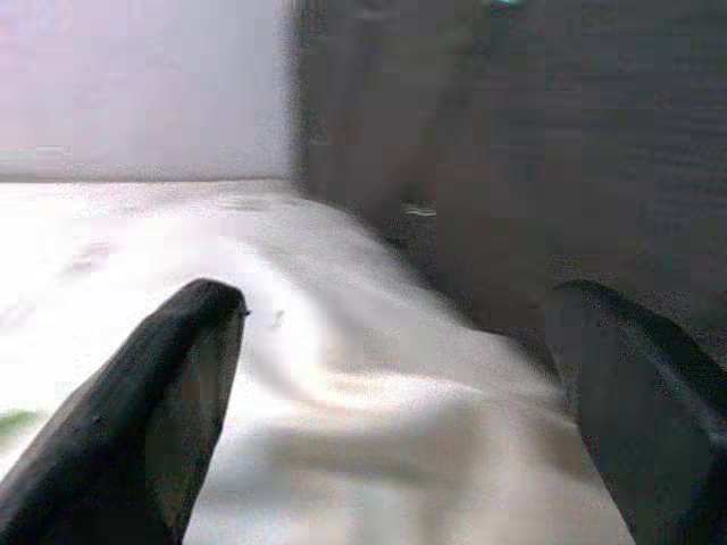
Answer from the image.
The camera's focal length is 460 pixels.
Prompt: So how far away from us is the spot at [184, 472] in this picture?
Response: ~7.2 centimeters

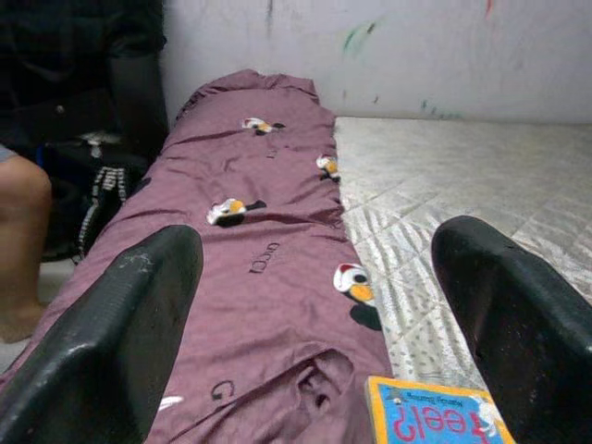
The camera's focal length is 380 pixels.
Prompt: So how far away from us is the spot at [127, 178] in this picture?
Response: ~108.9 centimeters

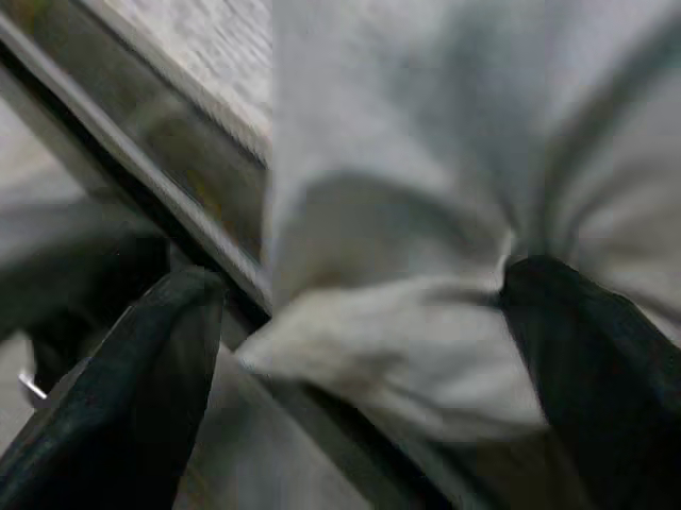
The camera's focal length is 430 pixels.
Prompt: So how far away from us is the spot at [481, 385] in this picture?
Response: ~9.2 centimeters

